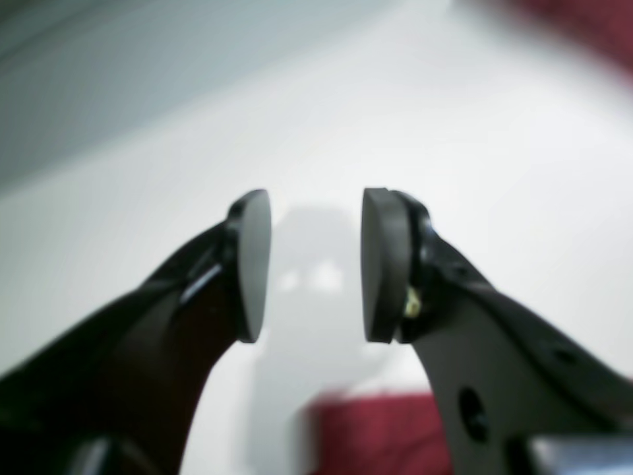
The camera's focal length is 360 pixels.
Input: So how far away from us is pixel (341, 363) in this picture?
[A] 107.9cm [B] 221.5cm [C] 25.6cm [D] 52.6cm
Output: [C] 25.6cm
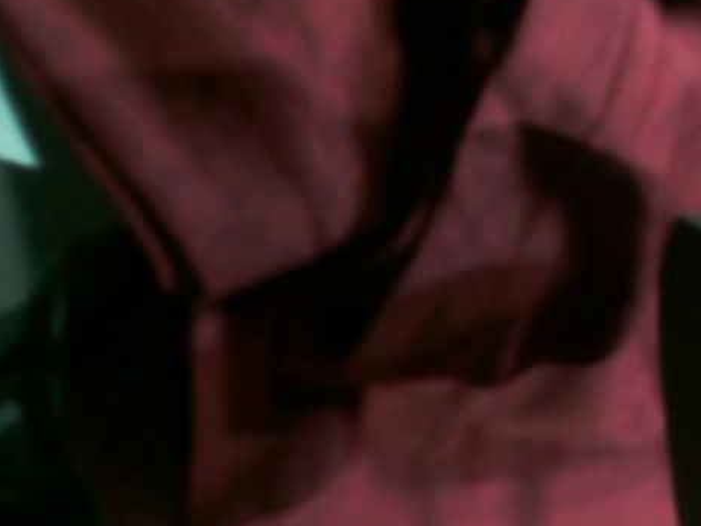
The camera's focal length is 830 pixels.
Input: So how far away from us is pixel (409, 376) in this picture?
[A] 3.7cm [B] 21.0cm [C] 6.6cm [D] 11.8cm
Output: [D] 11.8cm
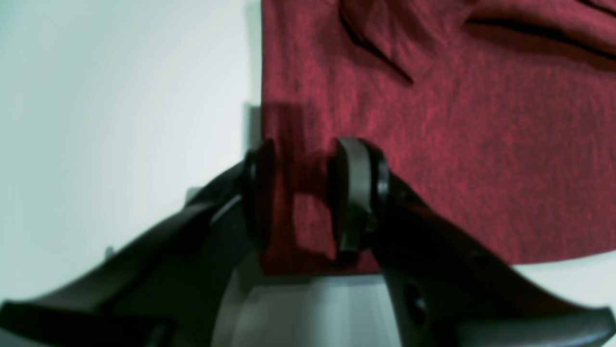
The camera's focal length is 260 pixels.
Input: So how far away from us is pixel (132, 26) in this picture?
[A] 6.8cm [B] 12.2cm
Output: [B] 12.2cm
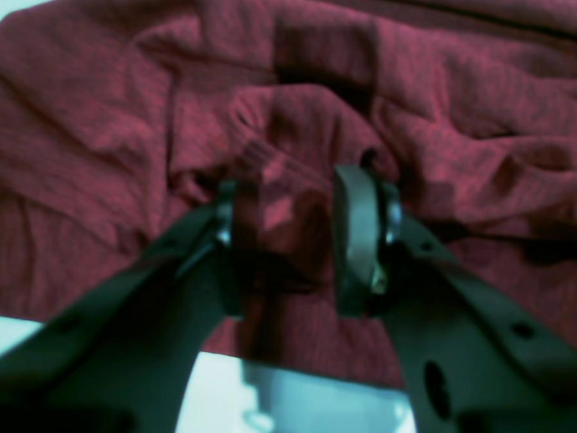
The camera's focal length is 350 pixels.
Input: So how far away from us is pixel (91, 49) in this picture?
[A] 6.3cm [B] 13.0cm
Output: [B] 13.0cm
